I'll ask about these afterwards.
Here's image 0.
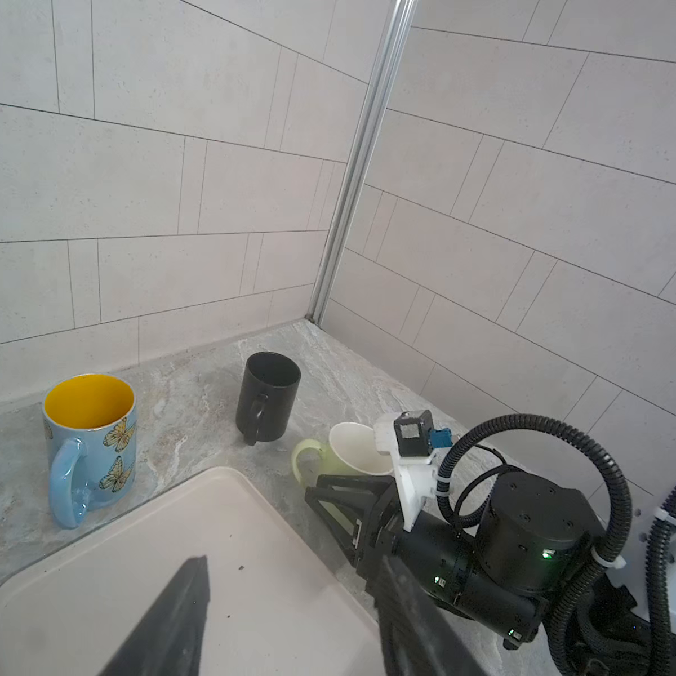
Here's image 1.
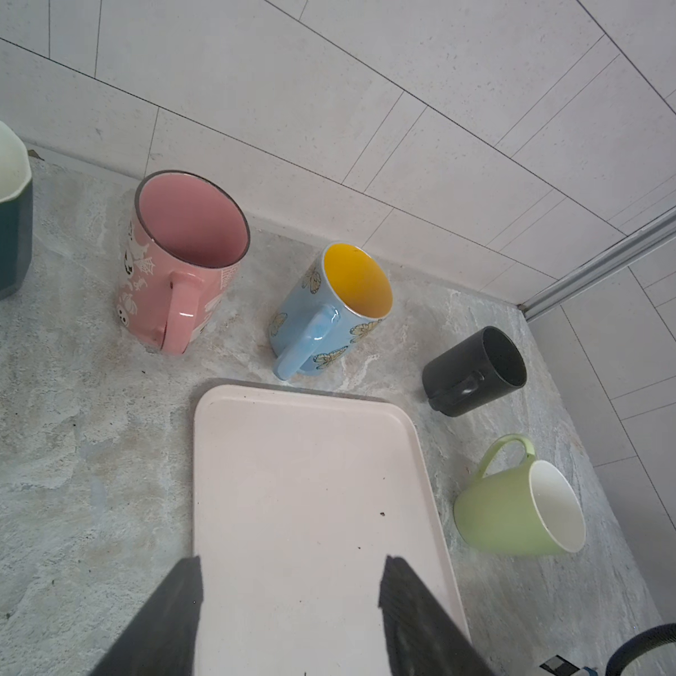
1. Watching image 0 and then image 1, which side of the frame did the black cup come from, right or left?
left
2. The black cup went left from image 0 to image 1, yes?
no
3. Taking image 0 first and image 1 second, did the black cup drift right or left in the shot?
right
